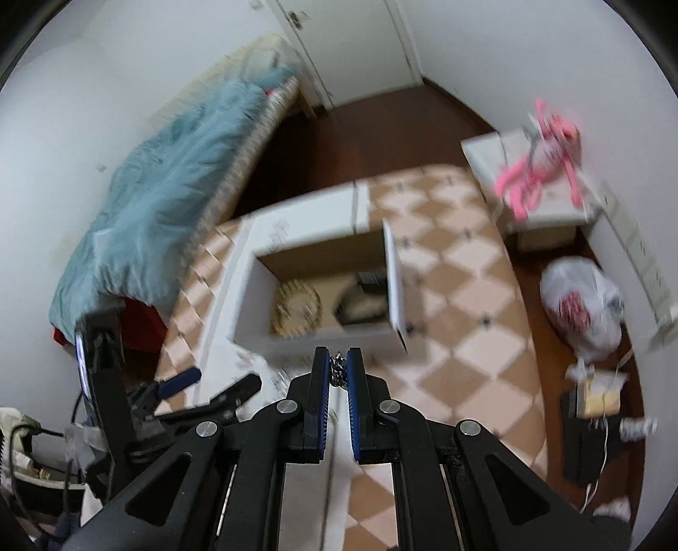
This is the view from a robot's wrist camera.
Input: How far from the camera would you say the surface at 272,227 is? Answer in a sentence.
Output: I'd say 0.466 metres.
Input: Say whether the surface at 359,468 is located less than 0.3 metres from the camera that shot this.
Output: yes
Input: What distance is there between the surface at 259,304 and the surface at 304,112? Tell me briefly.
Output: Straight line: 2.277 metres.
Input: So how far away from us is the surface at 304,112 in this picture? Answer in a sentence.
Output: The camera is 1.946 metres from the surface at 304,112.
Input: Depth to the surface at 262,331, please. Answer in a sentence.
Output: Its depth is about 0.323 metres.
